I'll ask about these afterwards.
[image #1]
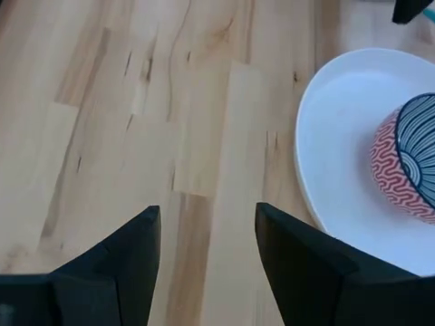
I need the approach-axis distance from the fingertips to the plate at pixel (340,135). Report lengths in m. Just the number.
0.198
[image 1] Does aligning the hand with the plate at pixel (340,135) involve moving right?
Yes.
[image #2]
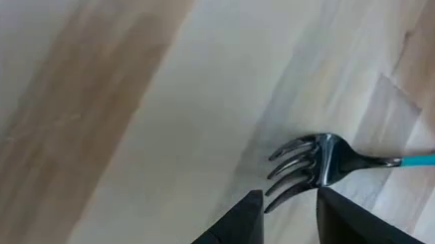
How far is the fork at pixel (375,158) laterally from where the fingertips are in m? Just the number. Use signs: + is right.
+0.048
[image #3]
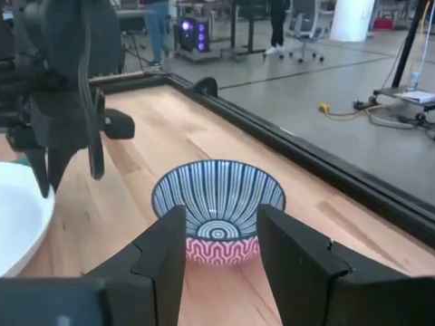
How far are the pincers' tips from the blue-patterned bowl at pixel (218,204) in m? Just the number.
0.204
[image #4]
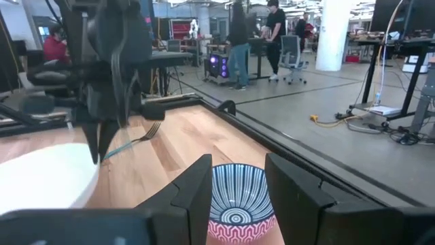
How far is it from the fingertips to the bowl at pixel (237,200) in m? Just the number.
0.233
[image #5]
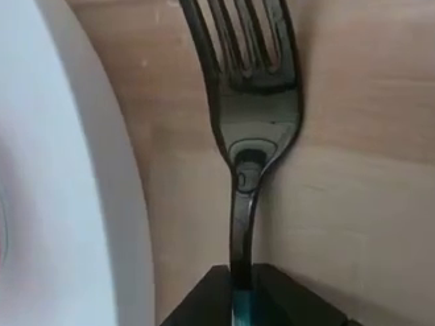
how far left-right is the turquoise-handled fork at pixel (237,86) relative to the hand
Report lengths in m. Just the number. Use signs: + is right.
-0.004
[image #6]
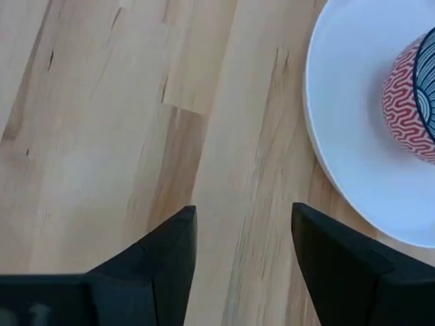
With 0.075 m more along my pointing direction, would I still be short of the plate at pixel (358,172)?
Yes.
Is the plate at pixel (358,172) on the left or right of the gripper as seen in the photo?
right
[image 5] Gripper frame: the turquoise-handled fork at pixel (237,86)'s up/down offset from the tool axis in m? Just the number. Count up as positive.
+0.048
